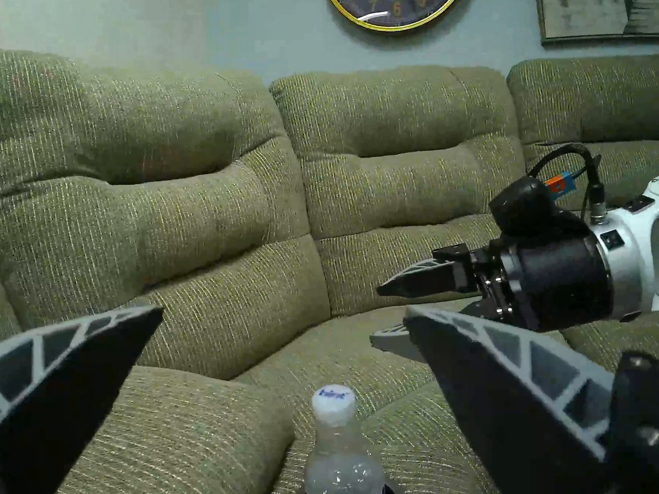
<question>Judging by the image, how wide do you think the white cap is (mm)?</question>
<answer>34 mm</answer>
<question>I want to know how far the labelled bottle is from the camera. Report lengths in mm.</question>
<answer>277 mm</answer>
